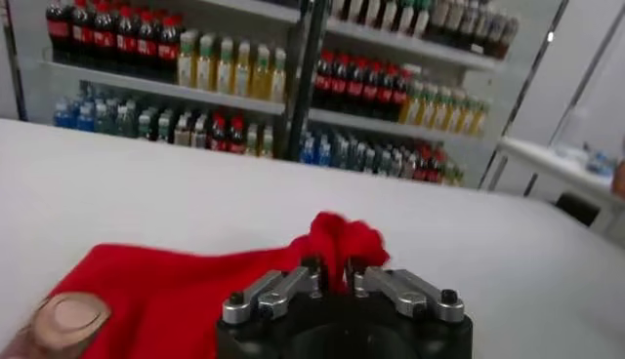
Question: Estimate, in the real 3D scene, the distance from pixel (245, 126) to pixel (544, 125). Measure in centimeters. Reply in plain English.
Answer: The real-world distance between pixel (245, 126) and pixel (544, 125) is approximately 210 centimeters.

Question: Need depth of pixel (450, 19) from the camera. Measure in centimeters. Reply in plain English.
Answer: The distance from the camera to pixel (450, 19) is 131 centimeters.

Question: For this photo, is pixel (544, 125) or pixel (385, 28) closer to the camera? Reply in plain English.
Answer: Between pixel (385, 28) and pixel (544, 125), the nearer to the camera turns out to be pixel (385, 28).

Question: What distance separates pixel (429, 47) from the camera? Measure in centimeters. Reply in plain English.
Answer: The range from the camera to pixel (429, 47) is 131 centimeters.

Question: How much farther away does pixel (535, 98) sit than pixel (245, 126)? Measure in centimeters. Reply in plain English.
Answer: The additional distance from the camera to pixel (535, 98), beyond pixel (245, 126), is 68 centimeters.

